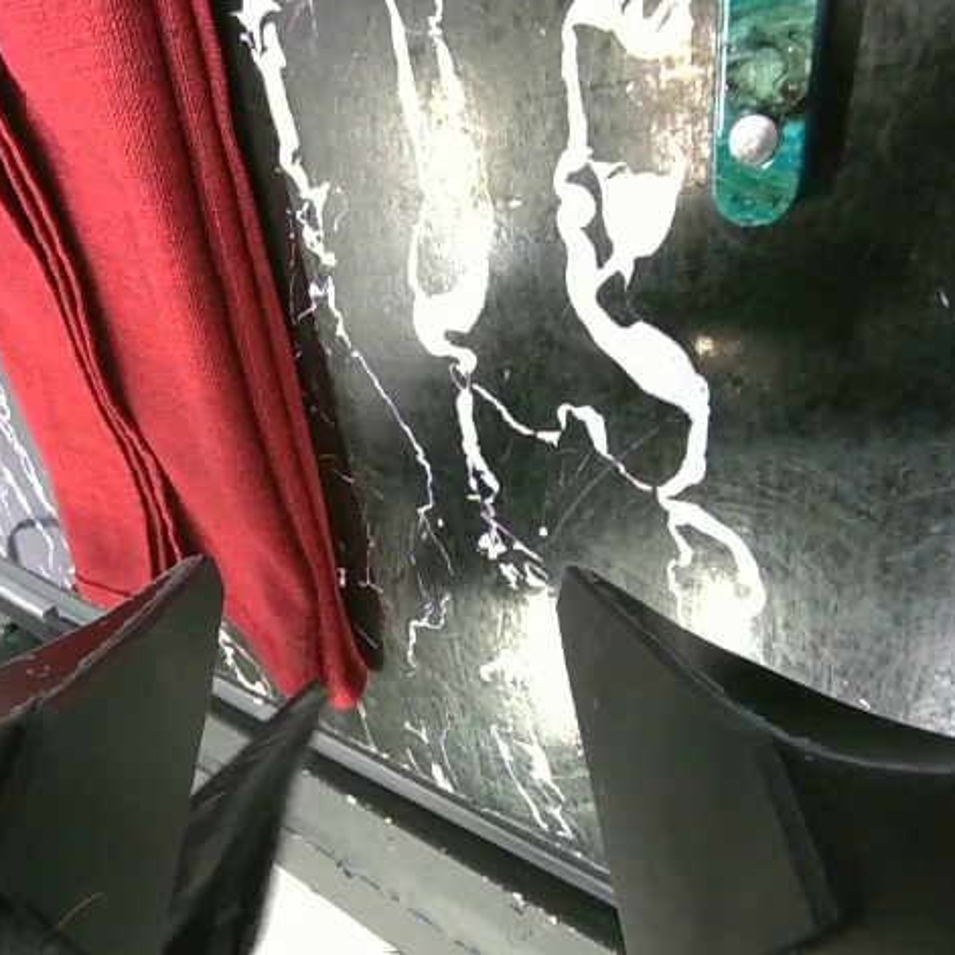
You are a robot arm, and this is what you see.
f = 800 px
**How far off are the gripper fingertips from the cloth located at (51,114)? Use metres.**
~0.14m

